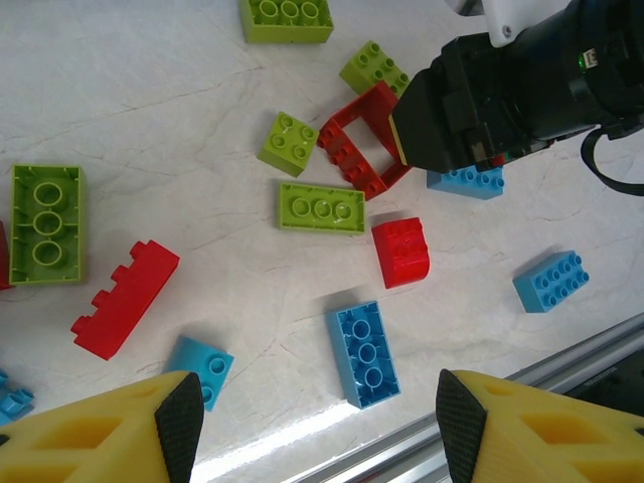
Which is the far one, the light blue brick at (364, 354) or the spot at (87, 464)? The light blue brick at (364, 354), by depth.
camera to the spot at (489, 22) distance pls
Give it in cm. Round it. Roughly 20cm.
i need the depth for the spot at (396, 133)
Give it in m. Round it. 0.26m, roughly.
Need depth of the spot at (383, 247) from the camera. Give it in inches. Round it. The depth is 11in.
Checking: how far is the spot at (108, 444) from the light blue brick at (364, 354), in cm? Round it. Roughly 22cm in a straight line.
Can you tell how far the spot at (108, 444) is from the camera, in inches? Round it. I'd say 2in.
